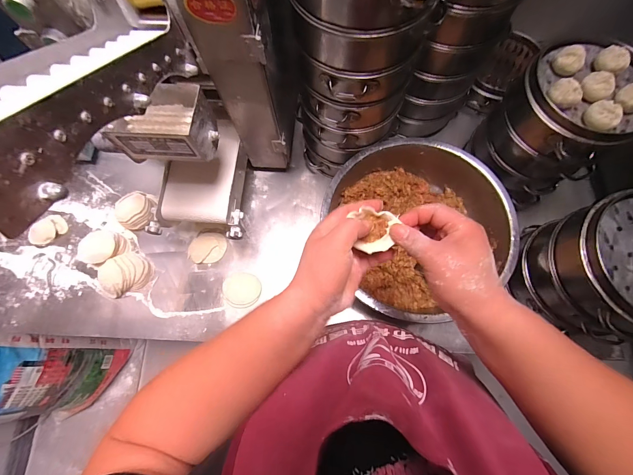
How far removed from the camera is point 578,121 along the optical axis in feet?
1.491

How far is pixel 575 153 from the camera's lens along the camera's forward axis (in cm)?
48.9

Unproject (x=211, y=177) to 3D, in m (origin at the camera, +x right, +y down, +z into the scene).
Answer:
(-0.211, -0.120, 0.591)

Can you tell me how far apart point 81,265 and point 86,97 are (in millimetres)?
546

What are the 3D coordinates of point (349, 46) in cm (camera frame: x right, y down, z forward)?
(4.8, -27.4, 42.3)

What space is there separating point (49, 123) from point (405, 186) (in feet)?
1.813

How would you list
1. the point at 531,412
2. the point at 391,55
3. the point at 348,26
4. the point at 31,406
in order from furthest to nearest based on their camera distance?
the point at 31,406 → the point at 391,55 → the point at 348,26 → the point at 531,412

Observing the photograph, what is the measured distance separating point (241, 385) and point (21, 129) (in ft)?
0.847

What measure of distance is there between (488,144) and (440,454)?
0.598 meters

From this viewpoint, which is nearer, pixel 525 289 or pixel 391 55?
pixel 391 55

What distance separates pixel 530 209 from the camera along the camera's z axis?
667 millimetres

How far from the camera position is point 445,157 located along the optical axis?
59.3 cm

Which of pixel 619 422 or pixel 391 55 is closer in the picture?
pixel 619 422

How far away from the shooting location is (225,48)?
408 millimetres

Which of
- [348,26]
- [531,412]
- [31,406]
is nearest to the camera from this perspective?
[531,412]

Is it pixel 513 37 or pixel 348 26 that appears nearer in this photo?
pixel 348 26

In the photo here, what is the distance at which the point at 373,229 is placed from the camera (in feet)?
1.047

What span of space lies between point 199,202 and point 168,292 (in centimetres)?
20.9

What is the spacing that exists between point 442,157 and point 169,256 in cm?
62.1

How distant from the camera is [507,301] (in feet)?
0.865

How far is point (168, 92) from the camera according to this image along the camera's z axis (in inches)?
17.54

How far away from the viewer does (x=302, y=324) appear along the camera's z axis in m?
0.274

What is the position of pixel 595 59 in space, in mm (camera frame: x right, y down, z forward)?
(454, -290, 479)
